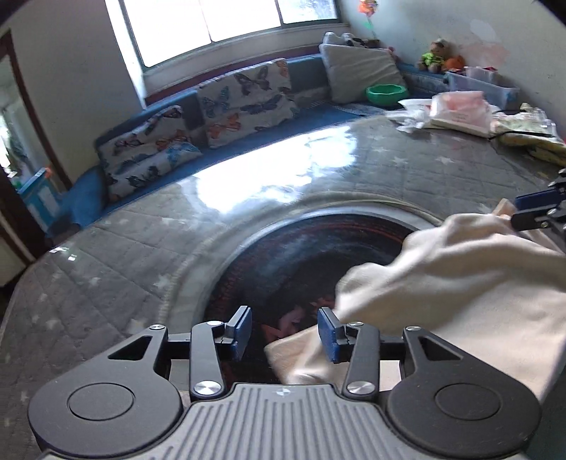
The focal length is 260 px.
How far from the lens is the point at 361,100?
154.5cm

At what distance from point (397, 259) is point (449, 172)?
0.179 meters

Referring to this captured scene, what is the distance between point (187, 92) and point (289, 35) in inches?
50.67

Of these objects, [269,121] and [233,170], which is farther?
[269,121]

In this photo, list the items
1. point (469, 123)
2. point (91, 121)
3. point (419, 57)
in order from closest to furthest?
point (469, 123), point (91, 121), point (419, 57)

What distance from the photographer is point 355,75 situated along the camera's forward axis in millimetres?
1488

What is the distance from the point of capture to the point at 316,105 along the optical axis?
1632 millimetres

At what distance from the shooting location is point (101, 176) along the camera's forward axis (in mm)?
1302

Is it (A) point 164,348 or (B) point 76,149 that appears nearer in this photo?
(A) point 164,348

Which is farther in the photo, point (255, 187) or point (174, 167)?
point (174, 167)

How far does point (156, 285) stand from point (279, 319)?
0.482ft

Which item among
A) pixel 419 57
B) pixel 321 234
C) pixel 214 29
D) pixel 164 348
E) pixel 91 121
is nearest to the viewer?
pixel 164 348

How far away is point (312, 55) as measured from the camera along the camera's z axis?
1.578 m

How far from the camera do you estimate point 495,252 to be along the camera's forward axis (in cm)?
16.2

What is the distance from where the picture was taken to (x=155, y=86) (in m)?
1.741

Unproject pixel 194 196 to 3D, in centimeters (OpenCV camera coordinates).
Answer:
(-13.8, -8.0, 38.0)

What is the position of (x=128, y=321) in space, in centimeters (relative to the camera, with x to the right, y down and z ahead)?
(-16.2, 7.5, 23.1)

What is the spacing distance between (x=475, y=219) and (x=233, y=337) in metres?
0.221

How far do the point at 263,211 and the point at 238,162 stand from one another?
6.69 inches

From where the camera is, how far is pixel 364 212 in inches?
10.82

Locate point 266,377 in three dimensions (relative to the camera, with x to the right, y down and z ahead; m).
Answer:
(-0.013, 0.093, 0.174)

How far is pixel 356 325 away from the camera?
10.5 centimetres

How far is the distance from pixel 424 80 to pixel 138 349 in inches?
80.62
